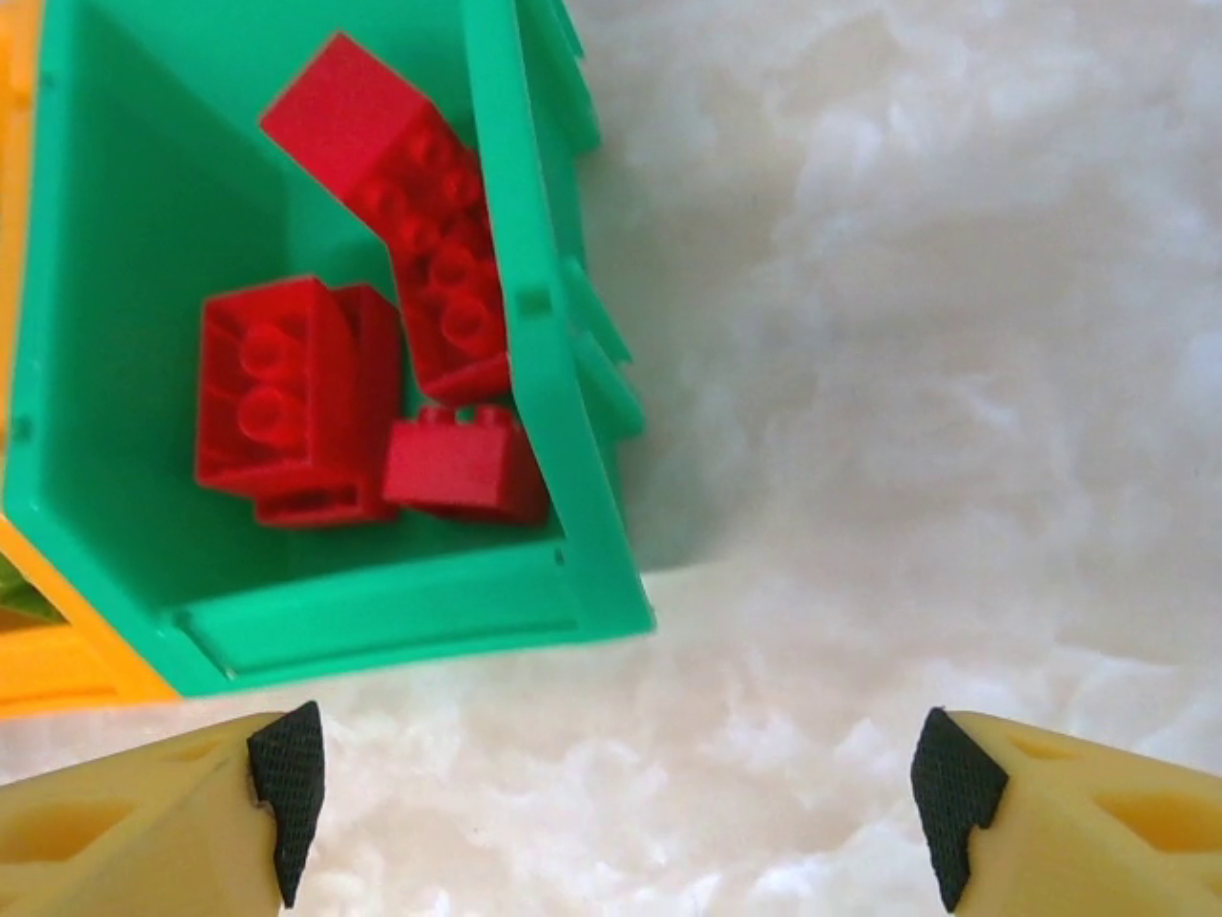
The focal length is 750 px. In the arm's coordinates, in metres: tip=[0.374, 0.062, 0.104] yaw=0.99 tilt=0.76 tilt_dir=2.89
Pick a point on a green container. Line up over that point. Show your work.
Green container: at (167, 205)
Going straight down, the gripper lands at: (729, 710)
Error right in the image ≈ -0.129 m
Error up in the image ≈ 0.125 m
Image right, in the arm's axes = (cos(yaw), sin(yaw)) = (cos(0.99), sin(0.99)) = (0.549, 0.836)
Image up, in the arm's axes = (-sin(yaw), cos(yaw)) = (-0.836, 0.549)
Move = error right × image right + error up × image up = -0.129 × (0.549, 0.836) + 0.125 × (-0.836, 0.549) = (-0.175, -0.039) m
Target = tip + move = (0.374, 0.062) + (-0.175, -0.039) = (0.199, 0.023) m
Distance to move = √((-0.175)² + (-0.039)²) = 0.179 m
Lined up before moving (within 0.02 m)? 0.179 ≥ 0.02, so no
